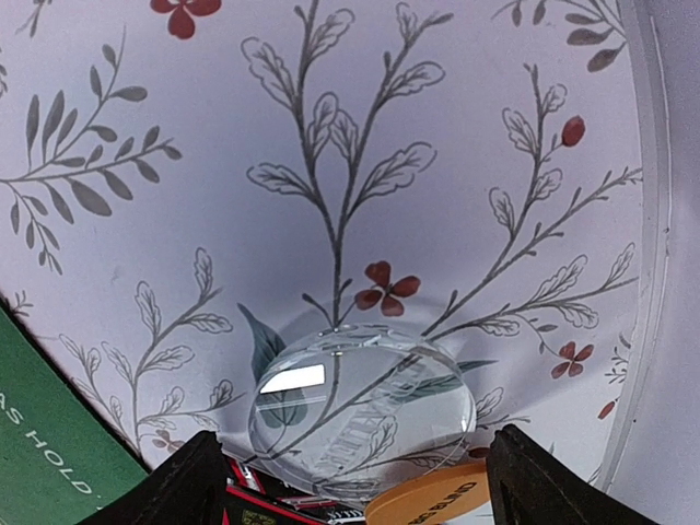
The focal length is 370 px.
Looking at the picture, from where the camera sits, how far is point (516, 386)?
9.6 cm

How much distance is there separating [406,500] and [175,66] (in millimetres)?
133

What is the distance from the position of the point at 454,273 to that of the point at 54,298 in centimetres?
10.8

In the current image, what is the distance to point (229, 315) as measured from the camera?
0.09m

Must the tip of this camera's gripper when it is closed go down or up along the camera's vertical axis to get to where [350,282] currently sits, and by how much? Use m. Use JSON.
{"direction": "up", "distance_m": 0.047}

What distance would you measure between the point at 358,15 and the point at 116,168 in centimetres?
6.2

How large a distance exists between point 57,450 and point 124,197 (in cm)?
11.4

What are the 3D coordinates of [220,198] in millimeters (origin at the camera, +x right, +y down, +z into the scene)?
(-28, -13, 75)

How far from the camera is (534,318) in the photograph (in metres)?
0.09

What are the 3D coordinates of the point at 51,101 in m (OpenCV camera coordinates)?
(-0.073, -0.039, 0.064)

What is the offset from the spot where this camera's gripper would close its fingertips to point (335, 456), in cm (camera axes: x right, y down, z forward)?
(-0.6, 0.7, 0.9)

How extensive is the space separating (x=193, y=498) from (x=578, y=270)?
114 mm

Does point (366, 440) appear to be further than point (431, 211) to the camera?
Yes

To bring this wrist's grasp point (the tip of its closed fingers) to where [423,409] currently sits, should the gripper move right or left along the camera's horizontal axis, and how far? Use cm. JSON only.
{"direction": "right", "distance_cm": 1.9}

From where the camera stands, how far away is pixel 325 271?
0.08 metres

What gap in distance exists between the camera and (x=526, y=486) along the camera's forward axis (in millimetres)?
72

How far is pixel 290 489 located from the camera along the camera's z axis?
0.349ft

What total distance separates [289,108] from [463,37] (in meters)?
0.04

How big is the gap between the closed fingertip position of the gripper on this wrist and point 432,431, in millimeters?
24

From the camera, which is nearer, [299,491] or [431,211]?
[431,211]

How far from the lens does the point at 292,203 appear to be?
7.7 cm

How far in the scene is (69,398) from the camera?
0.301 ft

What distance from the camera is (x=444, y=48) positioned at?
0.07 m

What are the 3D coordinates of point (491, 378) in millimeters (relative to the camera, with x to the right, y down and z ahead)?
(38, 33, 95)

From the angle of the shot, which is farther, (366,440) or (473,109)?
(366,440)
